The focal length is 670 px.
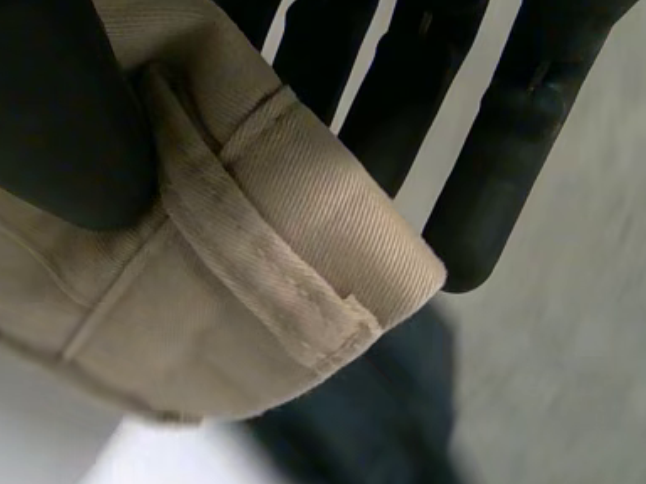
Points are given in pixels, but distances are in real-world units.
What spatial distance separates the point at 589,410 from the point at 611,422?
26 millimetres

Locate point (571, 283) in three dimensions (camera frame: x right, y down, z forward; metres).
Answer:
(0.248, 0.042, 0.697)

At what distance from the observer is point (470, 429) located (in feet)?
2.561

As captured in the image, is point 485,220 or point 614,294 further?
point 614,294

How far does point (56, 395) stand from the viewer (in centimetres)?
23.4

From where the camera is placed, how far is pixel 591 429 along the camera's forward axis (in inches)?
29.51

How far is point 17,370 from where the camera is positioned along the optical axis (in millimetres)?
225

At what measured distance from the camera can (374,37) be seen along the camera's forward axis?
2.123 ft

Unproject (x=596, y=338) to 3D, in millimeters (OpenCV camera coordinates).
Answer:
(281, 101, 713)

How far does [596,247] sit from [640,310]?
0.080 metres

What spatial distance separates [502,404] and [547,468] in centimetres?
9.8

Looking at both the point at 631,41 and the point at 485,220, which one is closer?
the point at 485,220

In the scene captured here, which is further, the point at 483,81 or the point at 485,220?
the point at 483,81

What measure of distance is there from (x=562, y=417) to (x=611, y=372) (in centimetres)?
7.4

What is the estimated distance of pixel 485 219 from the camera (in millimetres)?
127

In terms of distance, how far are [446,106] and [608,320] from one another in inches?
10.80

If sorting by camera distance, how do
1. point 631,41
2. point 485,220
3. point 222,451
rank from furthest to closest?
point 631,41 > point 222,451 > point 485,220

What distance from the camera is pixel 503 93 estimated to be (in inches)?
5.02

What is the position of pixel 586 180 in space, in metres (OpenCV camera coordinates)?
(0.248, -0.057, 0.660)

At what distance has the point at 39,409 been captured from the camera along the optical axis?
224mm

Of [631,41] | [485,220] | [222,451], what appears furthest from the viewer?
[631,41]

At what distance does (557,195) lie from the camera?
2.195ft
